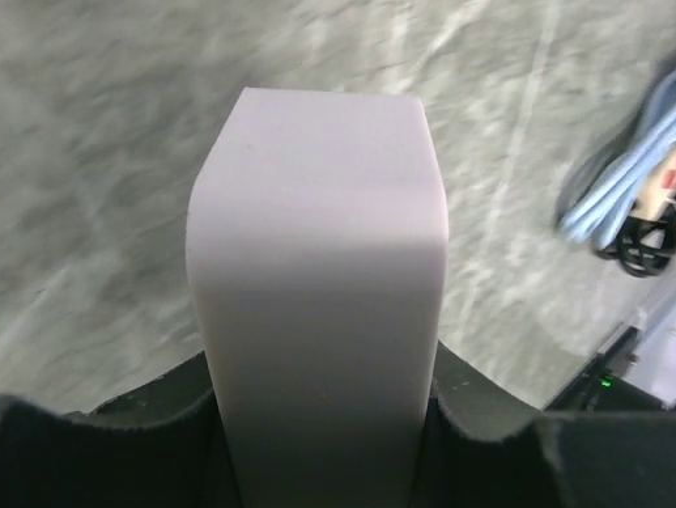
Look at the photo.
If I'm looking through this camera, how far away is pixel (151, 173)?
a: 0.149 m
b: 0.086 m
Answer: a
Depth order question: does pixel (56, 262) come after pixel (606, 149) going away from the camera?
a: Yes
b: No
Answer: b
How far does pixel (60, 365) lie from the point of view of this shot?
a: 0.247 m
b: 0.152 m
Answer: b
